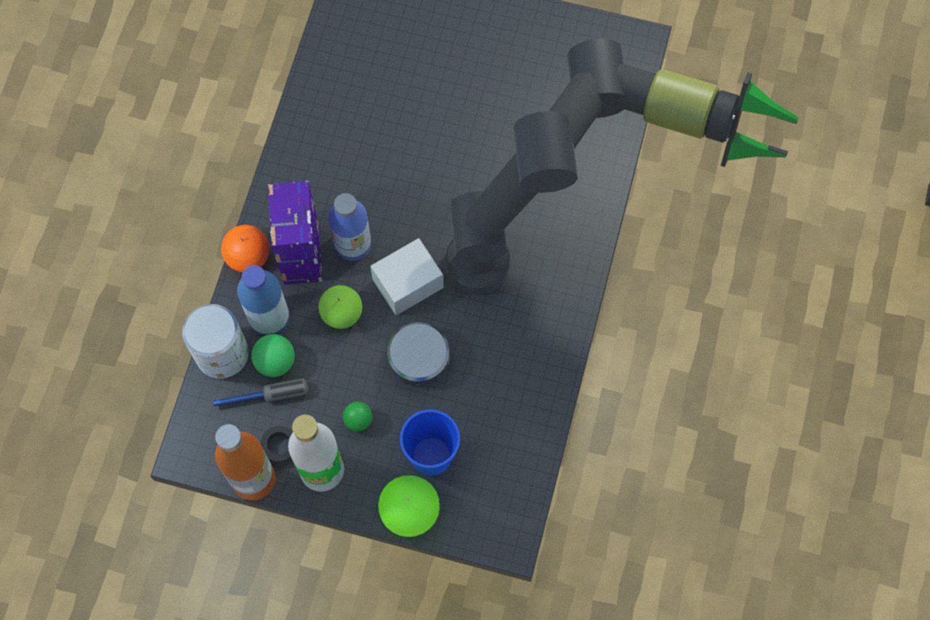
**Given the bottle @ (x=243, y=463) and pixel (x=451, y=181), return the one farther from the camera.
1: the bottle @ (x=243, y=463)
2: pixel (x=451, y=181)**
2

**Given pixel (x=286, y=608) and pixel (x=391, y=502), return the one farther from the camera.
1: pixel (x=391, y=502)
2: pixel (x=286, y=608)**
2

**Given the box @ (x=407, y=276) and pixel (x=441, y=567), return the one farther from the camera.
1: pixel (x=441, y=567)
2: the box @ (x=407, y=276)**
1

